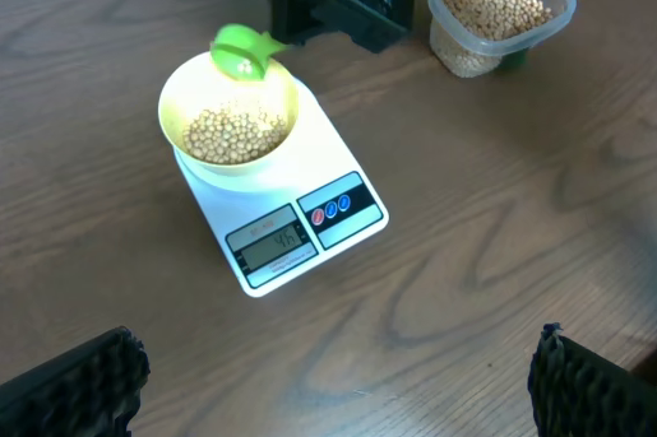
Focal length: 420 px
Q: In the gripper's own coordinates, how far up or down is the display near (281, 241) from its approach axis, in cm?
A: 11.5 cm down
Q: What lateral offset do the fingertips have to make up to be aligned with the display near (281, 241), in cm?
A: 5.5 cm to the left
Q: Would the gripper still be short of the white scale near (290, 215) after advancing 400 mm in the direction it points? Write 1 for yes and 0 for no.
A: 0
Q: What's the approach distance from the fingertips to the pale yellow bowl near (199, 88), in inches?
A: 12.6 in
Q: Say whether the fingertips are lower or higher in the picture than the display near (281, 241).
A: lower
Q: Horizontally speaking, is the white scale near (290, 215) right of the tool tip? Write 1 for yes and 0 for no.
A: 0
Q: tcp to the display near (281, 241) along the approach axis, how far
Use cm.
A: 25.3 cm
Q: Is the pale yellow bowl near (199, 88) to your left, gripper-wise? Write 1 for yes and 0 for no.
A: 1
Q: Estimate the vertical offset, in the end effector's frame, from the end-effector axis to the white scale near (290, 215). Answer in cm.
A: 9.8 cm down
